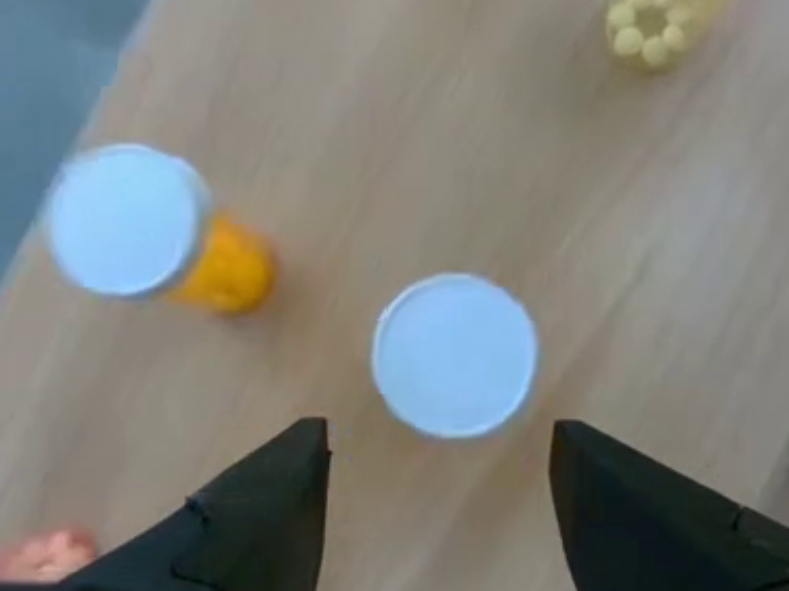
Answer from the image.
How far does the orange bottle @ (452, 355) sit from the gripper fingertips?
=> That's about 0.6 inches.
